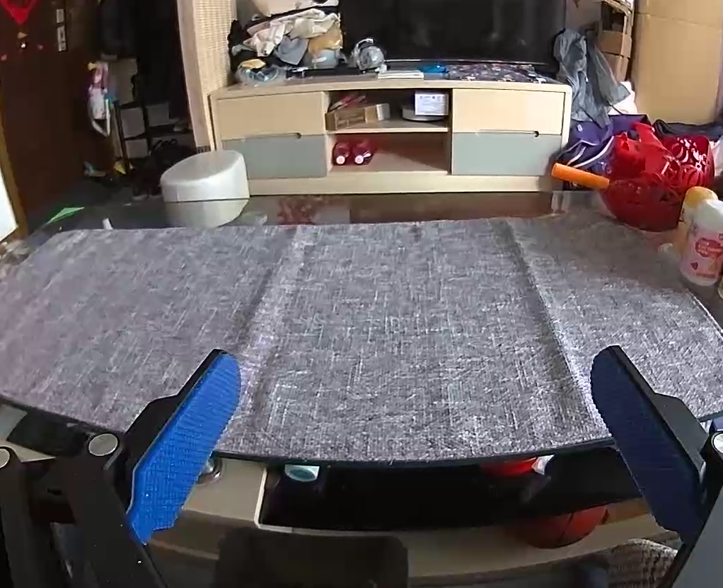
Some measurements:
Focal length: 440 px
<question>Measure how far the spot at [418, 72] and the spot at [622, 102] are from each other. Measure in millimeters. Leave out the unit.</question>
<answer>944</answer>
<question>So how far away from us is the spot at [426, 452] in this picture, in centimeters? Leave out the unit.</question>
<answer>31.2</answer>
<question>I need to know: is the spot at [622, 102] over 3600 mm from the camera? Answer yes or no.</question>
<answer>No.</answer>
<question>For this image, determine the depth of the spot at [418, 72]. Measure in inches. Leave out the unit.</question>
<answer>64.8</answer>
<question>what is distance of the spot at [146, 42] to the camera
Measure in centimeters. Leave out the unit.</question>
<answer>177.5</answer>
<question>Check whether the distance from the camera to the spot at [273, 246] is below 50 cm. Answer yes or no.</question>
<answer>No.</answer>
